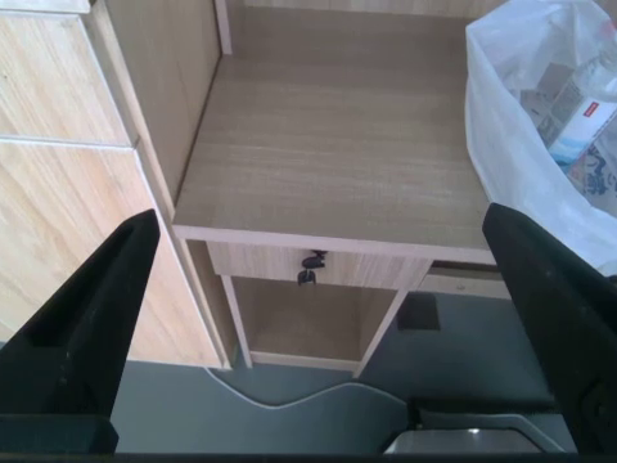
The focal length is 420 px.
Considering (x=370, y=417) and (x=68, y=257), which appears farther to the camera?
(x=370, y=417)

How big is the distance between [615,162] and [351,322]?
0.65m

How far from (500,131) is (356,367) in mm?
692

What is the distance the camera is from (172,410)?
1004mm

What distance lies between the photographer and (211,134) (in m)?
0.56

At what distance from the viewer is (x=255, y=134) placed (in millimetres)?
564

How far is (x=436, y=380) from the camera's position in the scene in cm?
109.5

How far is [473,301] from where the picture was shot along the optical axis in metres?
1.23

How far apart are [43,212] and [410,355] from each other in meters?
0.92

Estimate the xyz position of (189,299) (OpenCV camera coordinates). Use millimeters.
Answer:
(-192, 109, 673)

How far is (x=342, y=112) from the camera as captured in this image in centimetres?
60.0

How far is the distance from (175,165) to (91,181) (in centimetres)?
9.4

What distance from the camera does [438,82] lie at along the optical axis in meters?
0.65

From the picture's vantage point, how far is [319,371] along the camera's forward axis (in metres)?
1.09

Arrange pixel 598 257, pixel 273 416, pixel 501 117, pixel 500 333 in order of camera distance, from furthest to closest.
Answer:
pixel 500 333 > pixel 273 416 > pixel 501 117 > pixel 598 257

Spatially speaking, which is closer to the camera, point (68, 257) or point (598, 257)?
point (598, 257)

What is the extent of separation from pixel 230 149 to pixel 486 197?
31.9 centimetres

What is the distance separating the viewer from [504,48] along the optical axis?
0.59m

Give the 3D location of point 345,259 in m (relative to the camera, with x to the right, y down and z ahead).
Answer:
(0.043, 0.036, 0.542)

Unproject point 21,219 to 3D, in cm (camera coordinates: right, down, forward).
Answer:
(-35.6, -1.5, 50.5)

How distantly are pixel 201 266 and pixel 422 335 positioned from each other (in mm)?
733

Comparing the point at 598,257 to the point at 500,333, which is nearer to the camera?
the point at 598,257

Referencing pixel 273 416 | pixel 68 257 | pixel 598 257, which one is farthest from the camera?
pixel 273 416
